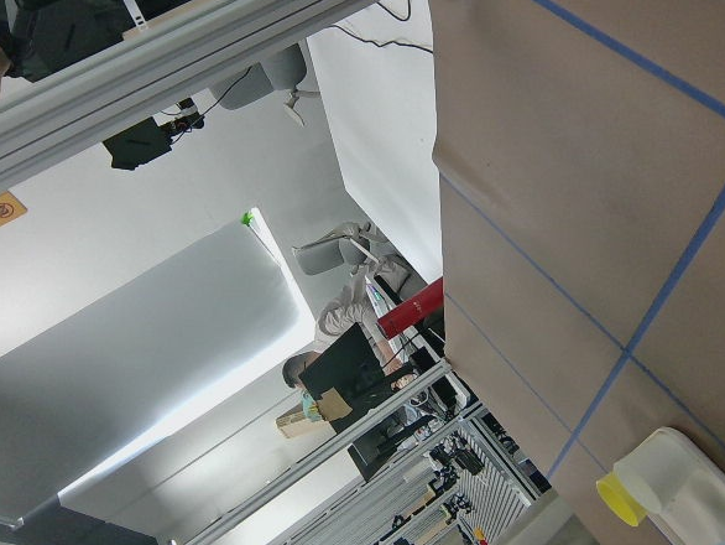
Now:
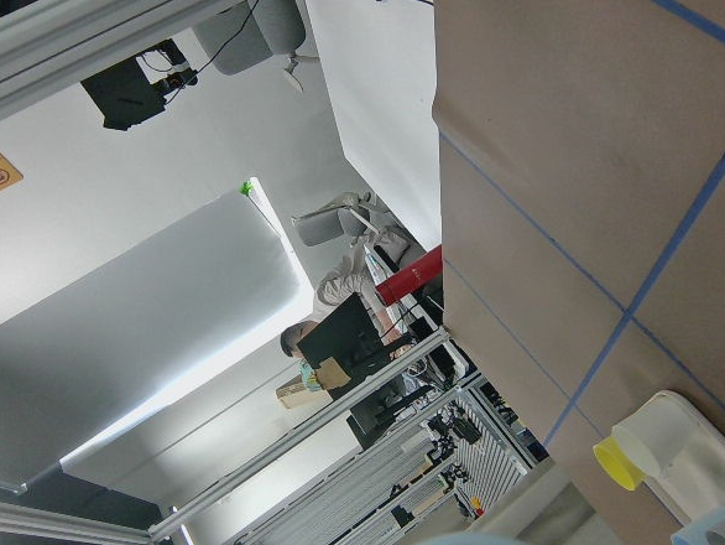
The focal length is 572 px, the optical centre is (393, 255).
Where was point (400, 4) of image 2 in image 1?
[400, 50]
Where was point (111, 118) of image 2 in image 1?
[119, 158]
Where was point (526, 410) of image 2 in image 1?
[528, 443]
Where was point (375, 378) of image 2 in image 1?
[378, 410]
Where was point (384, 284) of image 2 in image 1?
[386, 317]
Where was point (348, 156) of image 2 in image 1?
[348, 188]
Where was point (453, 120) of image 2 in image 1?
[453, 164]
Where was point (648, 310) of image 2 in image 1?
[646, 349]
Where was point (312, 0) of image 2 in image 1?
[313, 41]
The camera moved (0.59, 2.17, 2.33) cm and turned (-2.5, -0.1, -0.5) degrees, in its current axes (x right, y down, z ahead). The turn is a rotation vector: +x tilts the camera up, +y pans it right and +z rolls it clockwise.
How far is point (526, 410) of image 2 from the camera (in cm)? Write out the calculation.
Match in image 1: (528, 443)
Lens distortion: small
Corrected for the turn = (528, 443) rotated by (2.5, 0.1, 0.5) degrees = (526, 417)
Shift in y = 417 − 410 = 7 px, too small to triangulate
Depth by eye ≈ 136.1 cm
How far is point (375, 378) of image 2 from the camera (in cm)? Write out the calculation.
Match in image 1: (378, 410)
Lens distortion: small
Corrected for the turn = (378, 410) rotated by (2.5, 0.1, 0.5) degrees = (378, 383)
Shift in y = 383 − 378 = 5 px, too small to triangulate
Depth by eye ≈ 152.1 cm
